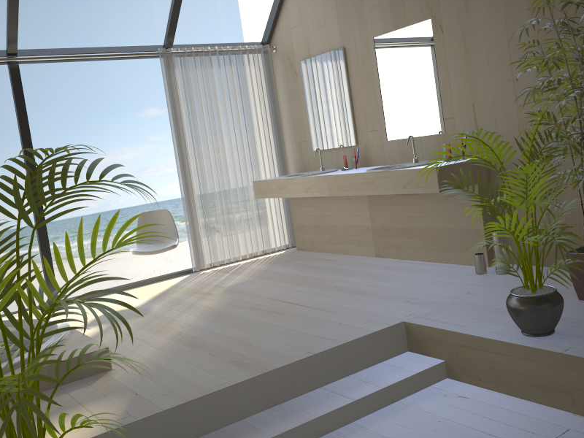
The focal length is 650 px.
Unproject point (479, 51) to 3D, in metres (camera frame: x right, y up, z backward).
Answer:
(1.31, 1.17, -4.47)

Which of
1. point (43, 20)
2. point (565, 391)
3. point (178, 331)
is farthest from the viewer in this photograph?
point (43, 20)

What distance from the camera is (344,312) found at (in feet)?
13.0

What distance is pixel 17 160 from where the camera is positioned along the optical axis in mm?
2014

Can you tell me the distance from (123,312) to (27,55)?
2.28 m

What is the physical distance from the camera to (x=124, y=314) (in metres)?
4.79

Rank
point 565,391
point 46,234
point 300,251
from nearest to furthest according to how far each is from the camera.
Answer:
point 565,391 < point 46,234 < point 300,251

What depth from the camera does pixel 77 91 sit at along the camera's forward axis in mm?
15291

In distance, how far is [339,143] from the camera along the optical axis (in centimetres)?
590

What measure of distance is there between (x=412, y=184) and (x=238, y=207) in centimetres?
226

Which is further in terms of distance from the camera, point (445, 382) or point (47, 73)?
point (47, 73)

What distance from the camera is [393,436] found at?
2.85m

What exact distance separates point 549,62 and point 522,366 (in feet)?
5.19

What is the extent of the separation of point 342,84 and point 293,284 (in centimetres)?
189

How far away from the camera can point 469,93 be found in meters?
4.61

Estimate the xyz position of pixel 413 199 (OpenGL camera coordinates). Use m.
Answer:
(0.96, 0.15, -5.09)

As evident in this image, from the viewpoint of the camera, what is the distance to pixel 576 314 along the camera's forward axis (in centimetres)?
329

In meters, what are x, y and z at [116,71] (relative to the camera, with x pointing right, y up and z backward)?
(-4.26, 3.57, -15.58)

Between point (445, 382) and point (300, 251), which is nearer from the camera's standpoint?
point (445, 382)

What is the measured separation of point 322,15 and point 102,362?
3.72 meters

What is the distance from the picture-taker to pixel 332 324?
375cm

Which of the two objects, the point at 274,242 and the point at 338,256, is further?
the point at 274,242

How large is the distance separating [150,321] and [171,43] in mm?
2770
